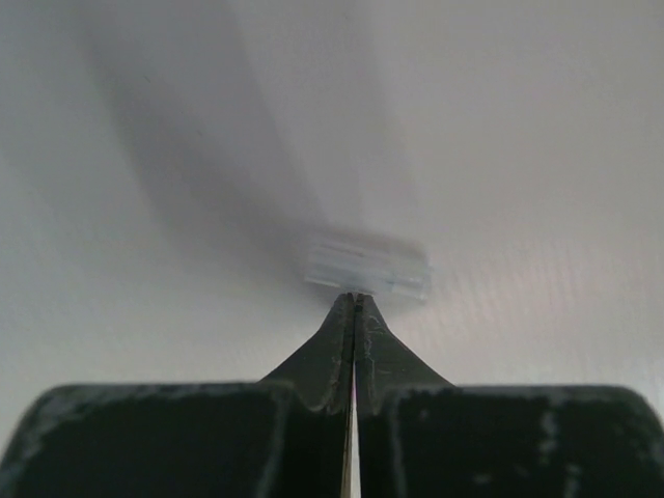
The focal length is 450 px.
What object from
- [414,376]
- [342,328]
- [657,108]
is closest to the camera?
[414,376]

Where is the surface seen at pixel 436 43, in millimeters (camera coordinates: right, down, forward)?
(30, -60, 127)

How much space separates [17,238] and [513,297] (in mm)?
164

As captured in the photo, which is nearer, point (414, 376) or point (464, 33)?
point (414, 376)

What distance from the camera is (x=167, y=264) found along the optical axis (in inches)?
5.85

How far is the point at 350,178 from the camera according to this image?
0.140 m

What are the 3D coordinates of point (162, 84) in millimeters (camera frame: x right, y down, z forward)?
(-49, -48, 132)

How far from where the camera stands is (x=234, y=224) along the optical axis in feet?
0.474

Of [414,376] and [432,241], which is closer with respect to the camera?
[414,376]

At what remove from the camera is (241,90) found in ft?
0.434

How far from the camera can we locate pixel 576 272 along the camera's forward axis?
0.148 metres

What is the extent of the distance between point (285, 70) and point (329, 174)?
3.3 cm

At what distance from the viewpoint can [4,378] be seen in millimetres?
162

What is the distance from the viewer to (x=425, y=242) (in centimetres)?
14.6

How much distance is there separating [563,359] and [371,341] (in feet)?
0.324

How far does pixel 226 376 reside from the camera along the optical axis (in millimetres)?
161

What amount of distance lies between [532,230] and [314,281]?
0.075m
